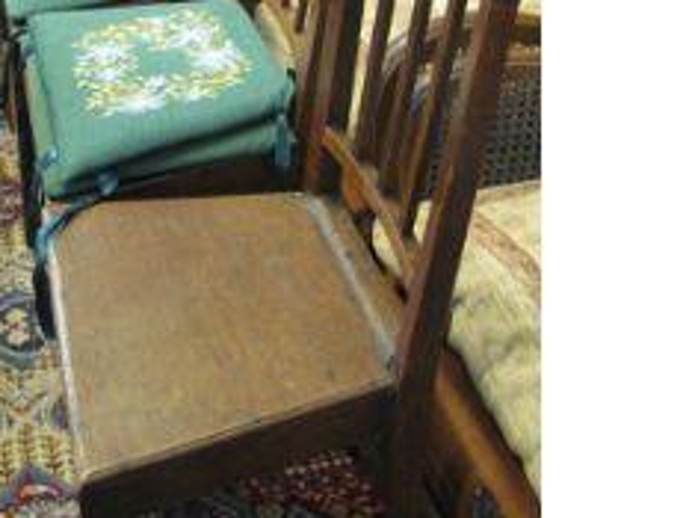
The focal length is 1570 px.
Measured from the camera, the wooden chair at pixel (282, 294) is 1.93 m away.
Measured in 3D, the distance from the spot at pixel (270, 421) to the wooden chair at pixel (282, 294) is 0.20 m.
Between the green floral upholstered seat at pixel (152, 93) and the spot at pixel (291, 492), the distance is 0.64 m.
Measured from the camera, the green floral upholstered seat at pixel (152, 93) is 2.18 m away.
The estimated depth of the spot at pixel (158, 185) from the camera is 2.11 m.
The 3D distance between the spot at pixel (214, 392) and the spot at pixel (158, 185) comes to 0.40 m.
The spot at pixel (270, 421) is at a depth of 1.78 m.
